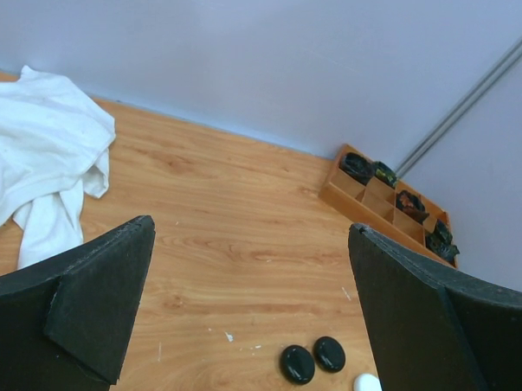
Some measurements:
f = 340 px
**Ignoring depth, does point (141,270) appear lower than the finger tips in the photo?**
Yes.

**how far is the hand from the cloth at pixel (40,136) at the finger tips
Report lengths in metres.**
About 0.418 metres from the cloth.

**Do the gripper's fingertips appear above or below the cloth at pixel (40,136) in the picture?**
The gripper's fingertips appear below the cloth at pixel (40,136) in the picture.

